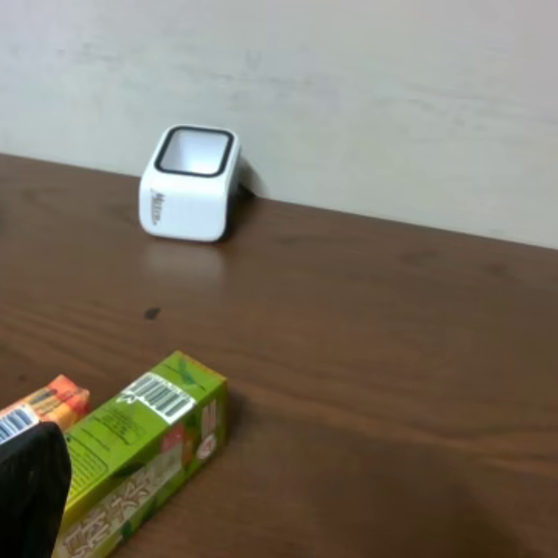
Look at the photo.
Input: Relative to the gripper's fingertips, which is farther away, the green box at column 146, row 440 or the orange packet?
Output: The orange packet
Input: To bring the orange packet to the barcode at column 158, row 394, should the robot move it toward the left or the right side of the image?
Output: Right
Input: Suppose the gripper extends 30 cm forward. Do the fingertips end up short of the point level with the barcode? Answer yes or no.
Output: No
